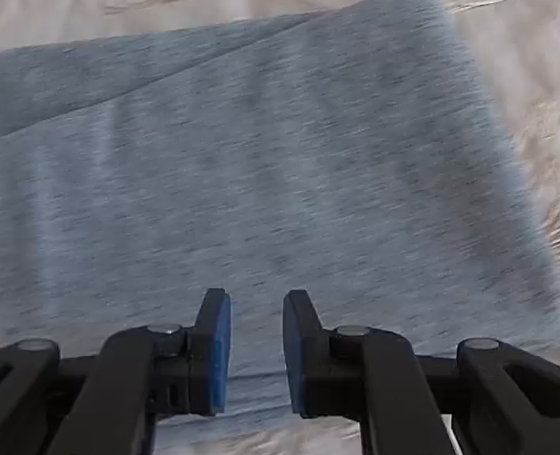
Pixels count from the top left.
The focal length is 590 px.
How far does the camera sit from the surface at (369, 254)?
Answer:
Looks like 25.9 cm.
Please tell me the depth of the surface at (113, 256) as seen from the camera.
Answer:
The camera is 27.7 cm from the surface at (113, 256).
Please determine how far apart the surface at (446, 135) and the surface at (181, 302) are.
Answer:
That's roughly 14.1 cm.
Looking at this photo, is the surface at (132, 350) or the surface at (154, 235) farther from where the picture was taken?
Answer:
The surface at (154, 235), I'd say.
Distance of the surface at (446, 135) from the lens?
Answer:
Around 26.0 cm.
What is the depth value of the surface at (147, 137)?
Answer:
Depth: 29.7 cm.
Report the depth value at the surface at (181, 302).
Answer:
Around 26.3 cm.
